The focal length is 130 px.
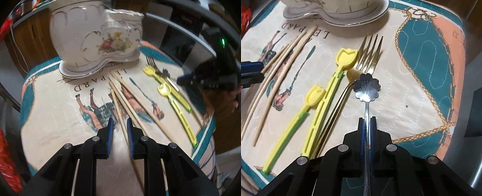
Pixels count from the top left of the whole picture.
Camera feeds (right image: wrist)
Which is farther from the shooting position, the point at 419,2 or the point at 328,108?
the point at 419,2

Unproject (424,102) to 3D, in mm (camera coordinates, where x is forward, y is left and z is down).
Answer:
(126, -65, 5)

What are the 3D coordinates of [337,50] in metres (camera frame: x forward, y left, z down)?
(0.158, 0.031, -0.059)

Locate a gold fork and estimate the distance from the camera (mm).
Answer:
(368, 55), 151 mm

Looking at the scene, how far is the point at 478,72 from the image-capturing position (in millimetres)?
393

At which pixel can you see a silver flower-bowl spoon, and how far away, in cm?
[367,87], 13.5 cm

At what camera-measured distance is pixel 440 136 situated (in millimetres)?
116

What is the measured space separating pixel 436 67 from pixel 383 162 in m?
0.122

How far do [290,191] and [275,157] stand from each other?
4.31 inches

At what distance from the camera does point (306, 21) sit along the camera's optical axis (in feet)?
0.600

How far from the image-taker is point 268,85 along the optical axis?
15.4 centimetres

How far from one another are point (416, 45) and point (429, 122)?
0.094m

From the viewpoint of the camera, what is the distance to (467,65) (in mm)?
528

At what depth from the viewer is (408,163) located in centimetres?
6.6

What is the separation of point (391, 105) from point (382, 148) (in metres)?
0.055

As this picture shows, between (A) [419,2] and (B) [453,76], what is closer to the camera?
(B) [453,76]

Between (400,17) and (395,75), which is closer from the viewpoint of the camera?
(395,75)

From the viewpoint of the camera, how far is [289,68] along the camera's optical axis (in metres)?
0.159

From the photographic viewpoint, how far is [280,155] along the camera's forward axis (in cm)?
12.7
